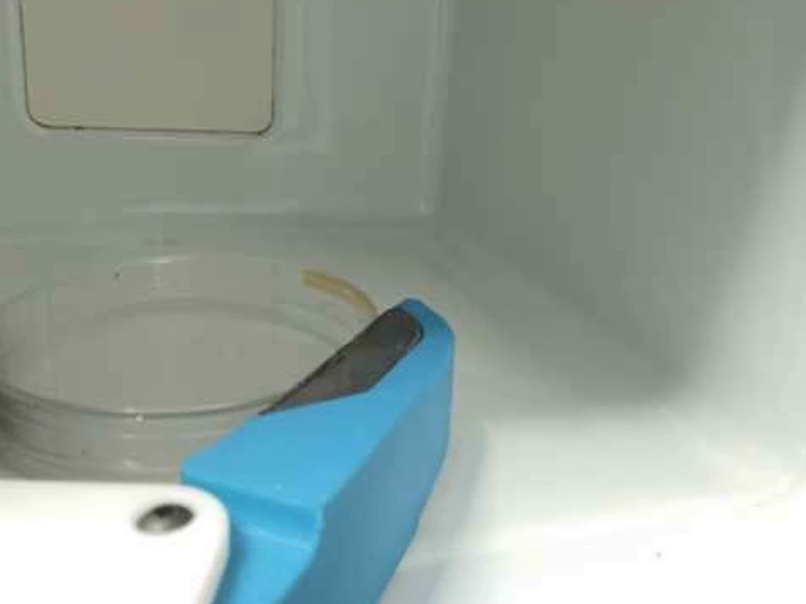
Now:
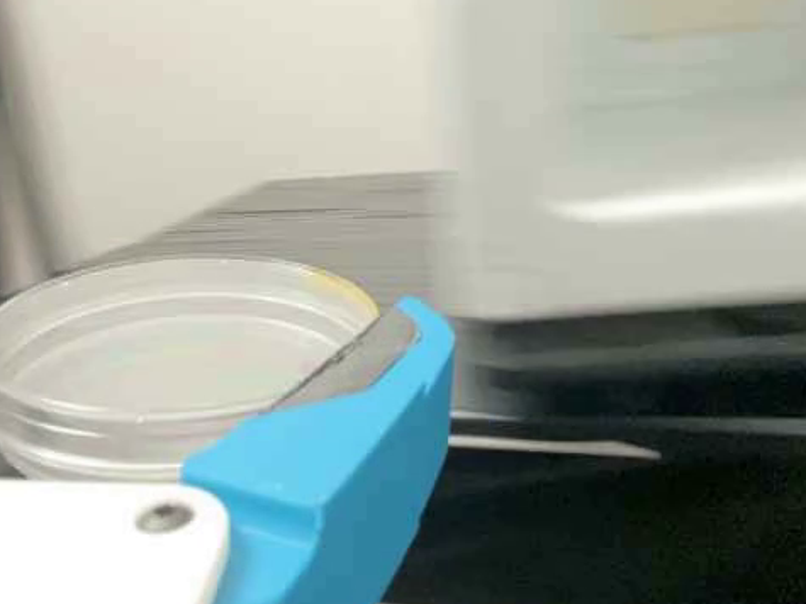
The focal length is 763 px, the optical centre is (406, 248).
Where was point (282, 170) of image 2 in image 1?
out of view
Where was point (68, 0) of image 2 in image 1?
out of view
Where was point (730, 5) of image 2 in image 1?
[173, 33]
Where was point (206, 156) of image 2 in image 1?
out of view
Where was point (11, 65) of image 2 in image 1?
out of view
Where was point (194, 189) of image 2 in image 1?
out of view
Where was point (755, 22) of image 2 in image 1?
[212, 62]
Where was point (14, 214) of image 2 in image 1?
out of view
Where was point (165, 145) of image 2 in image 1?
out of view
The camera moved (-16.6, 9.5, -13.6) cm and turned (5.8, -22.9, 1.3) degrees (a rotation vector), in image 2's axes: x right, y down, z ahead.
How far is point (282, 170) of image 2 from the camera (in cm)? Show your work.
Match in image 1: out of view, so can't triangulate
Depth: about 106.2 cm
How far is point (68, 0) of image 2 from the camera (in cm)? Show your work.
Match in image 1: out of view, so can't triangulate
Depth: about 106.3 cm
